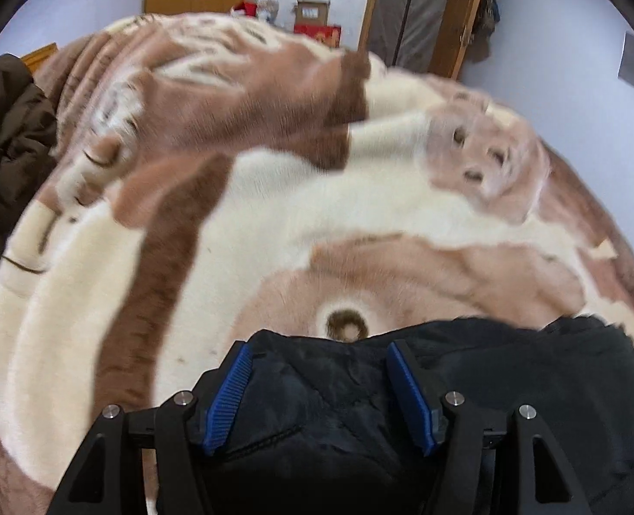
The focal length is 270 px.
Camera distance of point (94, 298) (mm)?
About 166mm.

Please tell me the depth of point (338, 410) as seen from the camera. In mm, please.
About 98mm.

Point (439, 75) or point (499, 108): which one is nearer the camera?
Point (499, 108).

What's farther from the viewpoint: point (358, 134) or point (290, 233)?
Point (358, 134).

